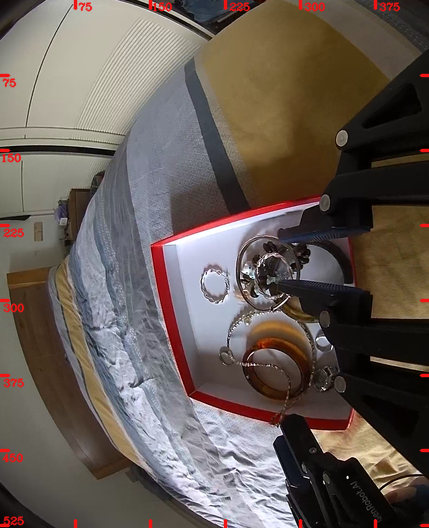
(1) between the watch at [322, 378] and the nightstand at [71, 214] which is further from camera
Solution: nightstand
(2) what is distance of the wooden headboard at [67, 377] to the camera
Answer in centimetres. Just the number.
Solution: 115.8
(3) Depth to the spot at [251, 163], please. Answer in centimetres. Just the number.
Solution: 18.2
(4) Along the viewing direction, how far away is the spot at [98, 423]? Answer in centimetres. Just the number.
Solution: 114.8
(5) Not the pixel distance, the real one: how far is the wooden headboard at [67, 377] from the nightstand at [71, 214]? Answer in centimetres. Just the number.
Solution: 121.1
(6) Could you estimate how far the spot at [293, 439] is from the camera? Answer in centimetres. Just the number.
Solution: 9.9
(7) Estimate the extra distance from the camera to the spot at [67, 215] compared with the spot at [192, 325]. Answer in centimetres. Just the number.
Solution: 108.4
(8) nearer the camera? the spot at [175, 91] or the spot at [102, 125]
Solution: spot at [175, 91]
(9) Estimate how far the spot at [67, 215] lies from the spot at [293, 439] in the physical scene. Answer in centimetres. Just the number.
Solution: 180.1
